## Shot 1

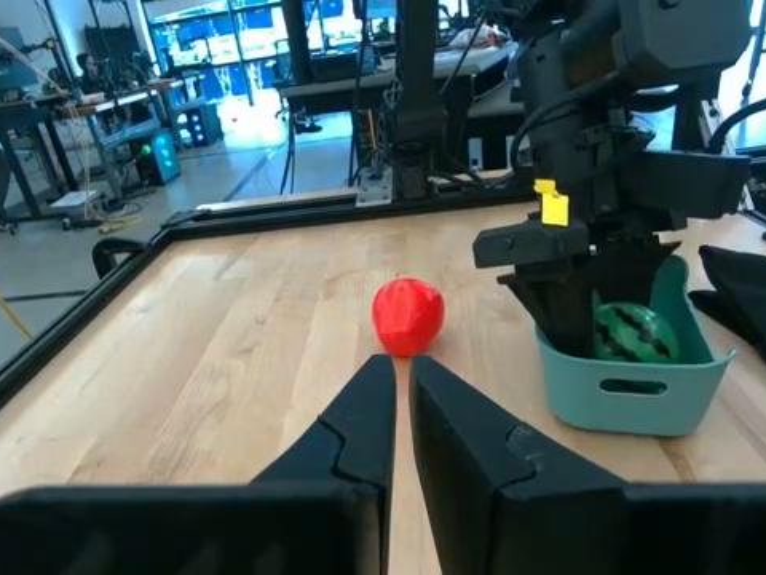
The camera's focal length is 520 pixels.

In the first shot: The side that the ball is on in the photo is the right.
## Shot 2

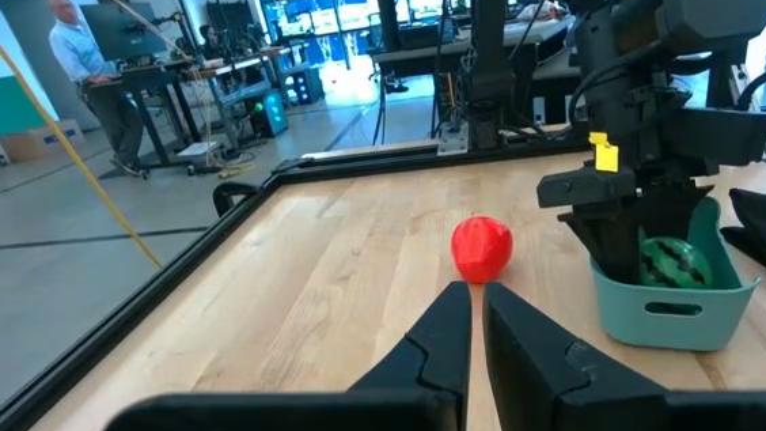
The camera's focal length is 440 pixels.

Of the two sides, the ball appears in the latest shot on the right.
